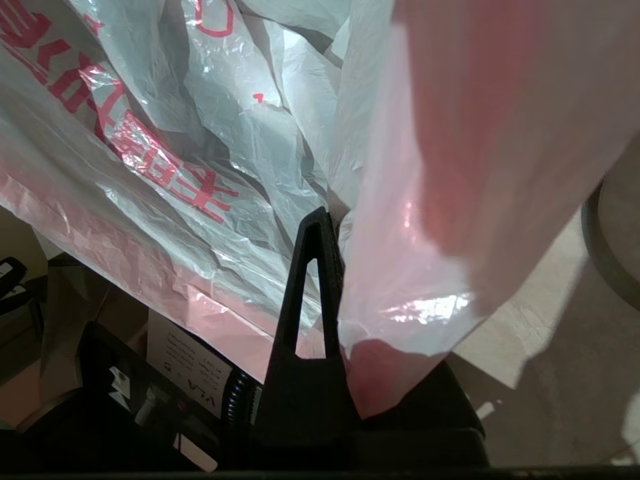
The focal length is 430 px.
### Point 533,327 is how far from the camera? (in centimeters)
47.0

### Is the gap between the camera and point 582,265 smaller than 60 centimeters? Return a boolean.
True

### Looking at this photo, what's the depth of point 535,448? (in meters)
0.553

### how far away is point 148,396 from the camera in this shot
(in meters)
0.445

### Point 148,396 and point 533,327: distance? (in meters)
0.418

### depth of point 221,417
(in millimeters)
379

